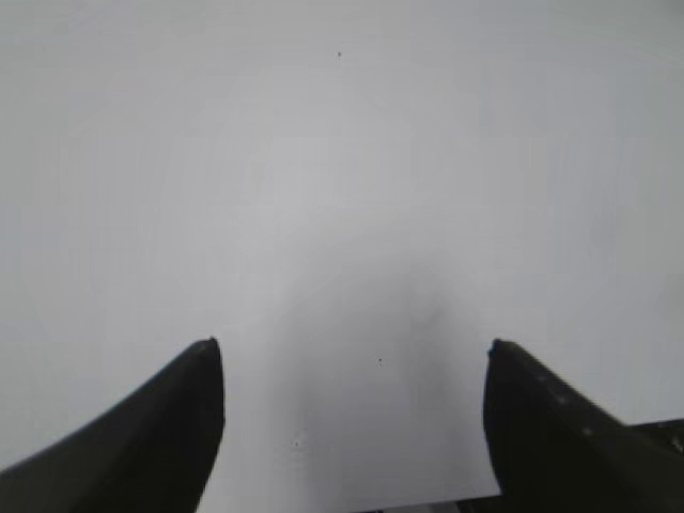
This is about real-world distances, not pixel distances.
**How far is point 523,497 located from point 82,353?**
23.2 cm

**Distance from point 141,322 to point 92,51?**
14.5 cm

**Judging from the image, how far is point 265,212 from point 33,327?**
12.8 cm

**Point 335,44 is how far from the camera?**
28.5 cm

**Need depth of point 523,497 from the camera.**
9.9 cm

